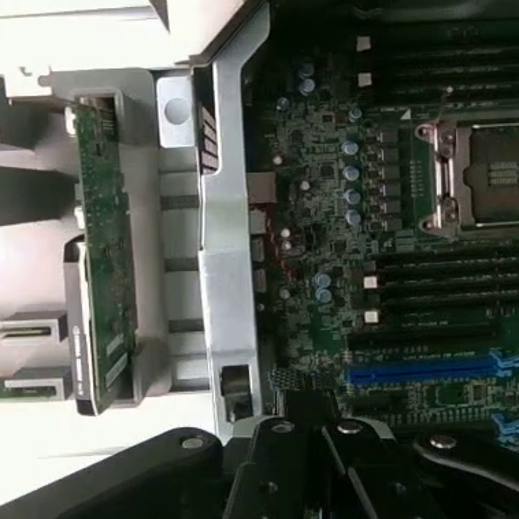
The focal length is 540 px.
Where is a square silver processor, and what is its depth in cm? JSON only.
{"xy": [504, 182], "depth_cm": 32.2}
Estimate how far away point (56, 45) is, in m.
0.334
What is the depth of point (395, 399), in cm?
33.4
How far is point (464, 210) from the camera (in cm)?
32.0
